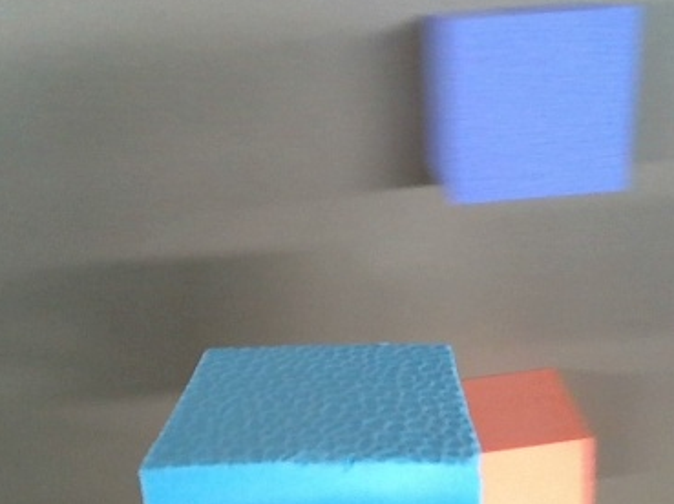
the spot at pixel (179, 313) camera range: 12.9 inches
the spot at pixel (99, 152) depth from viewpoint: 11.9 inches
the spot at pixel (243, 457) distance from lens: 4.9 inches
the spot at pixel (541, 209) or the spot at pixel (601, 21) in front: the spot at pixel (601, 21)
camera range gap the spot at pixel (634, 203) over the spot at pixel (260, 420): 6.7 inches
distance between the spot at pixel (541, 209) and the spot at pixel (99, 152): 7.4 inches
